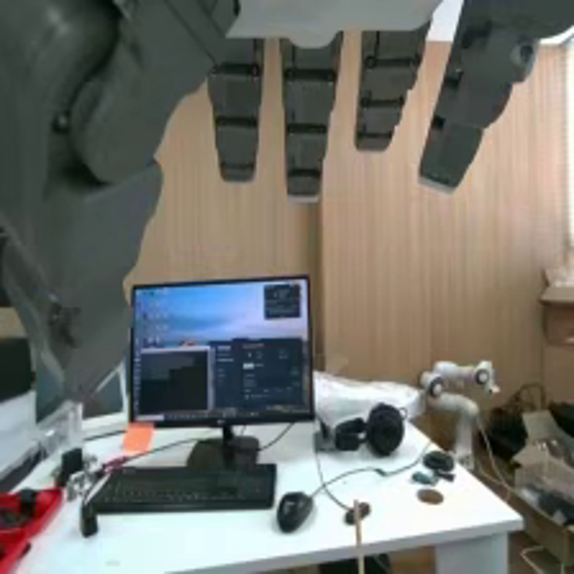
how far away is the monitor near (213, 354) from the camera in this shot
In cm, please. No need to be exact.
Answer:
103 centimetres.
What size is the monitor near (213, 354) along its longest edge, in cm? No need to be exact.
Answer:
53 centimetres.
